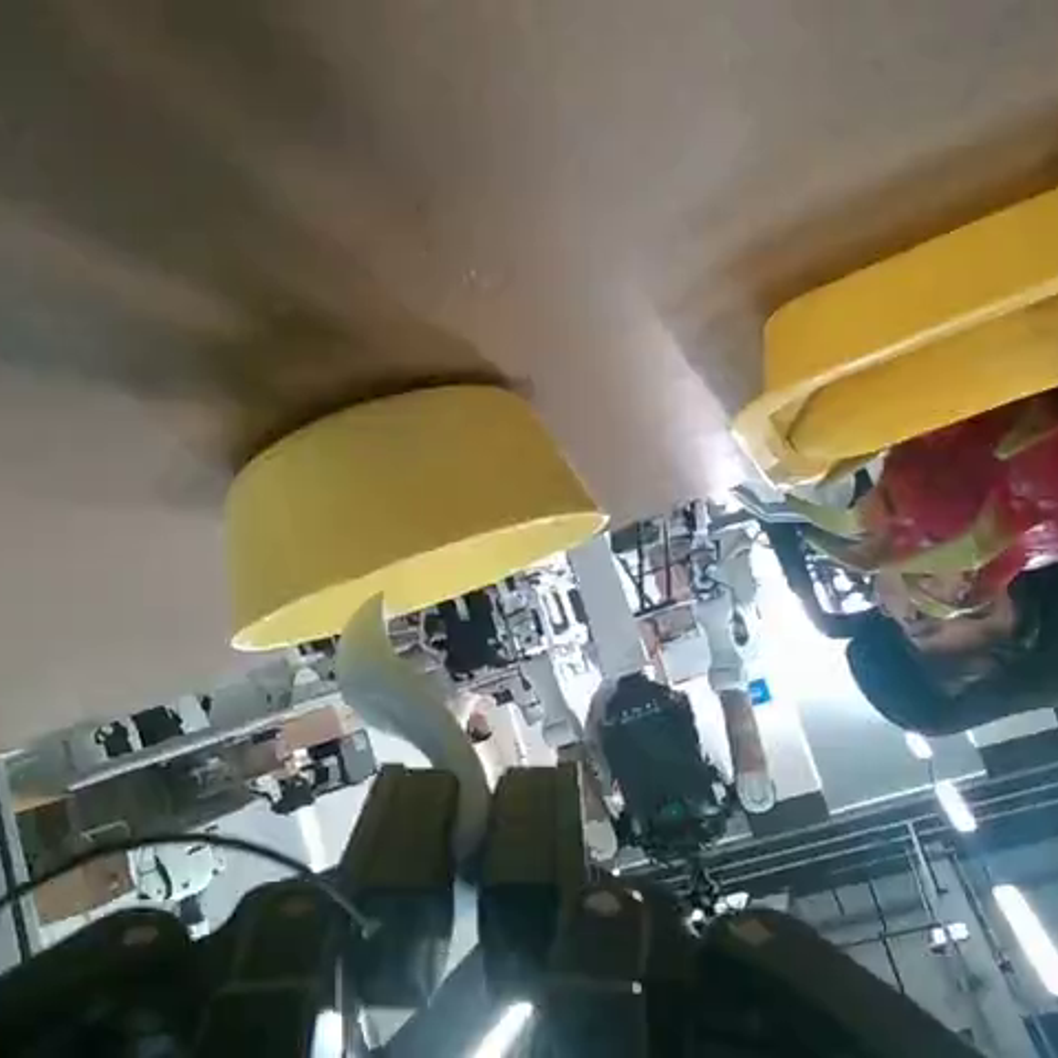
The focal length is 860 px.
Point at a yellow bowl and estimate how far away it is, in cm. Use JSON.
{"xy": [417, 497], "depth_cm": 21.1}
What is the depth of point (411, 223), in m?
0.154
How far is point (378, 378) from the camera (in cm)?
21.9
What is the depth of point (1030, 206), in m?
0.236
